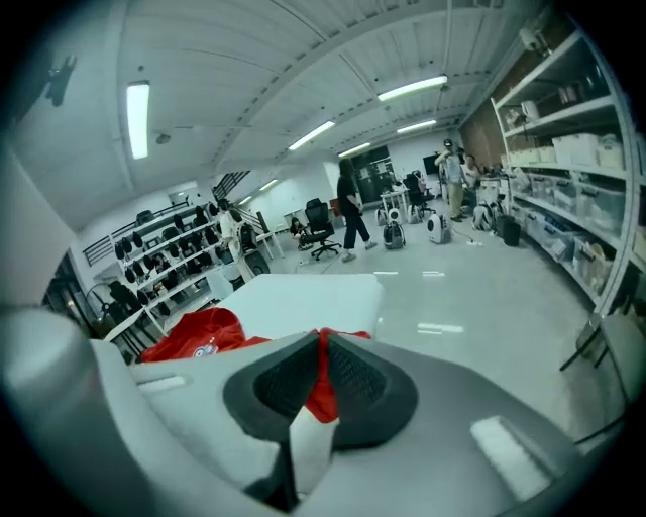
Q: I'd like the distance from the camera to the surface at 215,243. Roughly is fine. Reply in plain English.
A: It's roughly 263 centimeters from the lens.
Q: Estimate the camera's range to the surface at 398,193. Roughly is fine. Reply in plain English.
A: It's about 325 centimeters away.
Q: Please tell me the depth of the surface at 185,282 as seen from the camera. Roughly is fine. Reply in plain English.
A: I'd say 231 centimeters.
